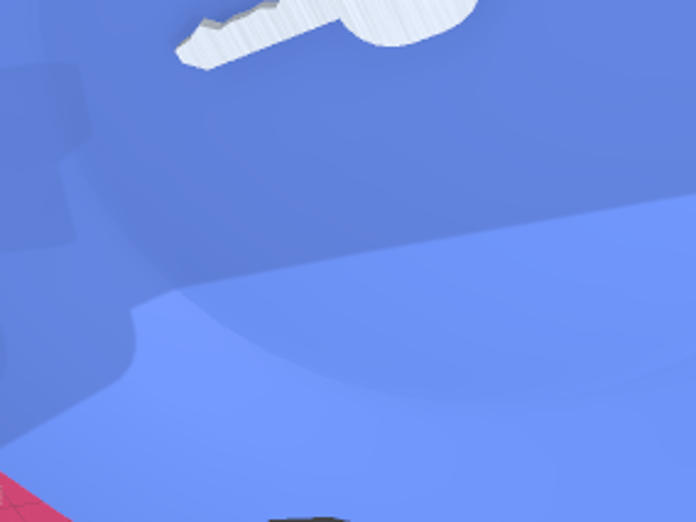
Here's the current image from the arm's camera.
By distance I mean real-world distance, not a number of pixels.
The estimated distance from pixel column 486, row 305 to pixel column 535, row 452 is 2.9 centimeters.
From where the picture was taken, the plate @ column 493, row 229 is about 17.3 centimeters away.
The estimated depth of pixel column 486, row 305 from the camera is 18.2 centimeters.
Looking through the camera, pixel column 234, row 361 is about 19.7 centimeters away.
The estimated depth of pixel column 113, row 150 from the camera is 17.7 centimeters.
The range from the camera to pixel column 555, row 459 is 19.3 centimeters.
